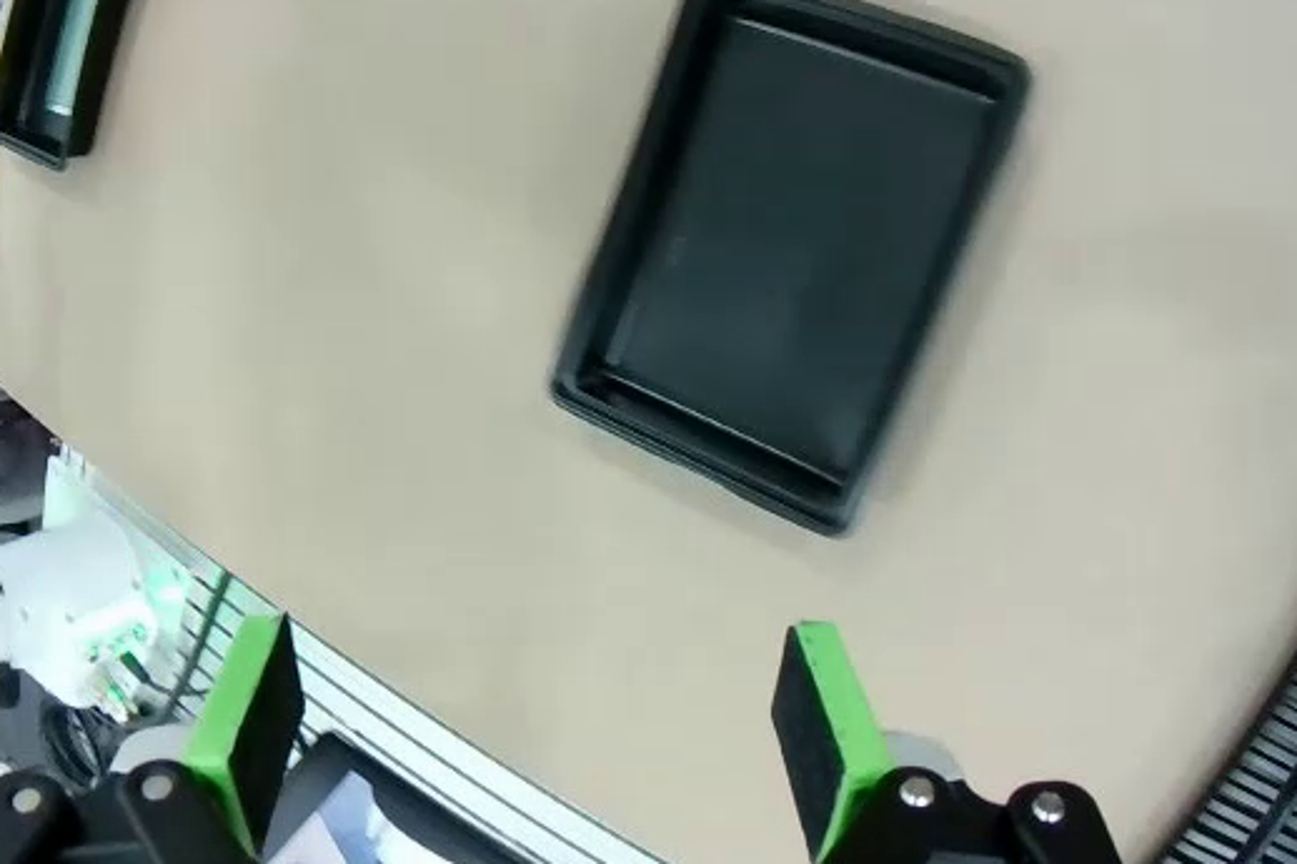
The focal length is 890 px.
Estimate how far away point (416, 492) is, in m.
0.451
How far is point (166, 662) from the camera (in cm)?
76.3
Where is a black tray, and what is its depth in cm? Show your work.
Location: (822, 138)
Edges: (624, 186), (937, 300)
Size in pixels = √((937 - 624)² + (300 - 186)²) = 333 px
Real size ≈ 13.0 cm
Depth = focal length · real size / size in pixels = 890 · 13.0 / 333 = 34.7 cm
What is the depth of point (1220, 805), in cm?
25.6
